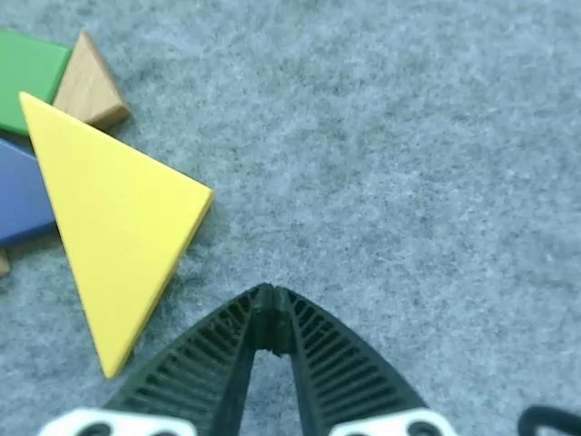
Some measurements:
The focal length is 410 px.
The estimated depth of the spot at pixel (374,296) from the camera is 14 cm.
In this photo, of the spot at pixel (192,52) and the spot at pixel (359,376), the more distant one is the spot at pixel (192,52).
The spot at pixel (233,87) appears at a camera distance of 15 cm.
